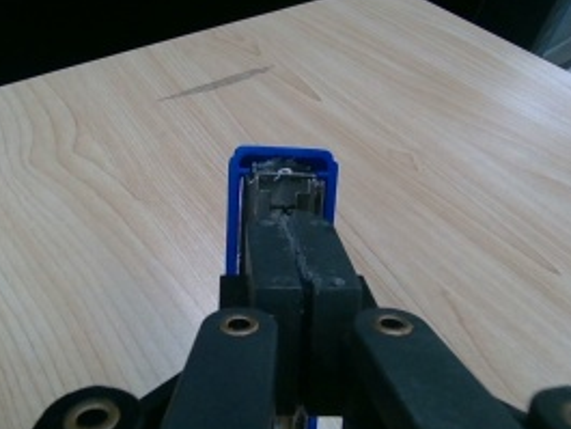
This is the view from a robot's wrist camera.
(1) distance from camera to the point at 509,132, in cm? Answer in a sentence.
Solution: In this image, the depth of the point at 509,132 is roughly 31.4 centimetres.
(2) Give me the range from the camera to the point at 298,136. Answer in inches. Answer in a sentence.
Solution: Relative to the camera, the point at 298,136 sits at a depth of 11.6 inches.
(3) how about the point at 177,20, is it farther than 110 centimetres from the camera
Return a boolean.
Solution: false
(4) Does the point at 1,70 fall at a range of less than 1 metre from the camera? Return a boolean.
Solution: true
